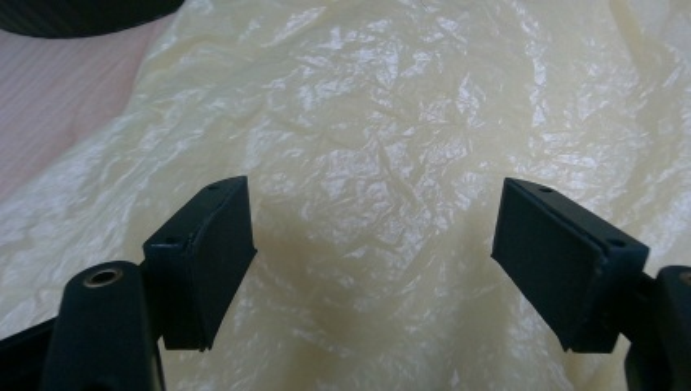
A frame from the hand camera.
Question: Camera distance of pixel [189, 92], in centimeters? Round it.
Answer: I'd say 15 centimeters.

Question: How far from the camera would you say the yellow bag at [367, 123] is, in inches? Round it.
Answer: Estimated at 6 inches.

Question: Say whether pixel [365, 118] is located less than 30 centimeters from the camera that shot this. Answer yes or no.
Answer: Yes.

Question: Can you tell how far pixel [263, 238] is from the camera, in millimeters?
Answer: I'd say 128 millimeters.

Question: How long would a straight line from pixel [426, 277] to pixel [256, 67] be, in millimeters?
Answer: It's about 114 millimeters.

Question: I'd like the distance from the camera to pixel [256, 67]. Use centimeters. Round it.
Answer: 16 centimeters.

